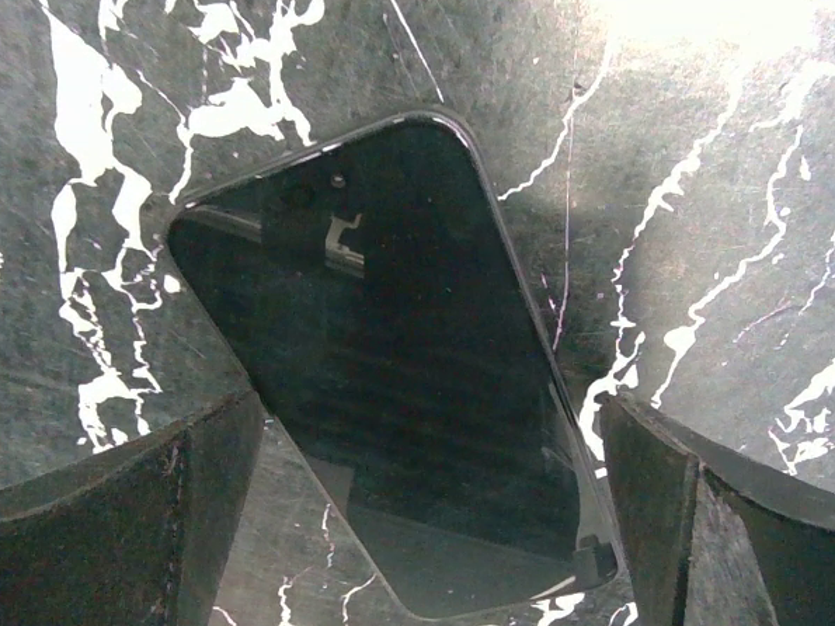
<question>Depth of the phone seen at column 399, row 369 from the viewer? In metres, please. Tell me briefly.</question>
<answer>Along the camera's viewing axis, the phone seen at column 399, row 369 is 0.151 metres out.</answer>
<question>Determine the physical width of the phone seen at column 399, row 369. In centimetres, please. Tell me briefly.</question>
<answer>The real width of the phone seen at column 399, row 369 is roughly 7.2 centimetres.</answer>
